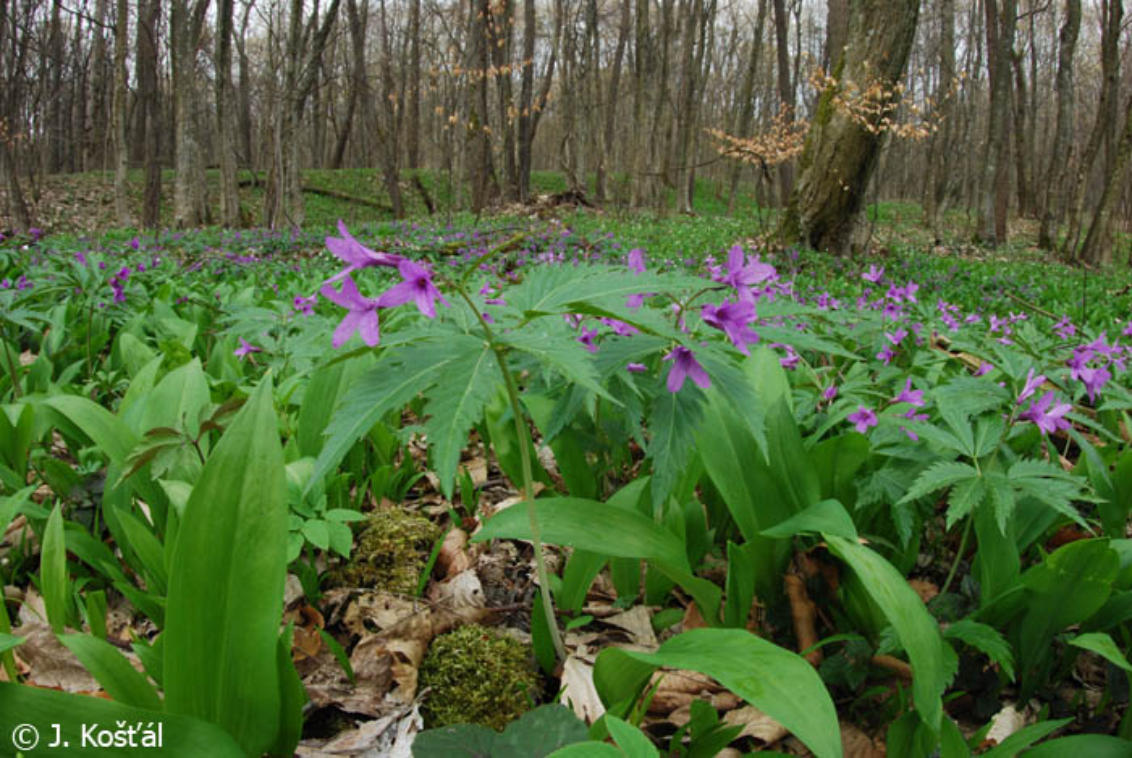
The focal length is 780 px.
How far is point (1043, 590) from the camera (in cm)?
40.2
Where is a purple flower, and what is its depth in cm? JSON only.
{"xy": [356, 254], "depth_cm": 30.8}
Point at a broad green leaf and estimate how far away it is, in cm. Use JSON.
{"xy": [903, 623], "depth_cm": 33.7}
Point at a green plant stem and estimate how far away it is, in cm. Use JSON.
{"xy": [527, 474], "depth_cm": 36.7}
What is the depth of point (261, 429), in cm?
33.7
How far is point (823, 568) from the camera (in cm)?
46.5
